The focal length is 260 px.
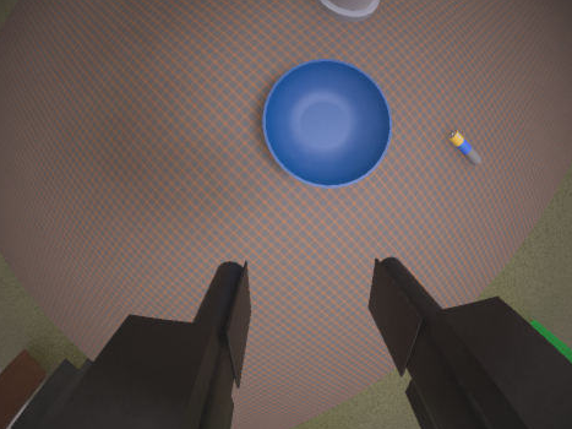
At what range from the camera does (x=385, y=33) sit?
0.904ft

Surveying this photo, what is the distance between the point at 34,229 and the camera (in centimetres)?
33.0

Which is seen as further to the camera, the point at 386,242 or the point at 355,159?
the point at 386,242

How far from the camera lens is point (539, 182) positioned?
13.08 inches

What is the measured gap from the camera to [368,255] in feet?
1.16

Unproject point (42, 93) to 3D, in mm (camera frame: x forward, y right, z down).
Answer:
(271, -428, -206)

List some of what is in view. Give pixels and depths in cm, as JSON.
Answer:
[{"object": "bowl", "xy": [327, 123], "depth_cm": 30.3}, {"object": "battery", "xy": [464, 147], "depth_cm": 30.0}]

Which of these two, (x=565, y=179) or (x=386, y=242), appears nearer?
(x=386, y=242)

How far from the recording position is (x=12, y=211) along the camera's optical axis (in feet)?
1.05

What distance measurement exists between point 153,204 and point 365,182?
289mm

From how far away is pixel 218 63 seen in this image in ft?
0.93

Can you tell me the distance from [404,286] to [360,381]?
481mm

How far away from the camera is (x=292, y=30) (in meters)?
0.28

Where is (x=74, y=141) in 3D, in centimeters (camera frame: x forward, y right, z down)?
(29.8, -33.2, -11.1)

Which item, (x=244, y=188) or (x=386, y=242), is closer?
(x=244, y=188)

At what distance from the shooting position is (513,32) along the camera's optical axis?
0.26 meters

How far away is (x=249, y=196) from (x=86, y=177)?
0.26 metres

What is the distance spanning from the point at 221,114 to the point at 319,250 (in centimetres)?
22.1
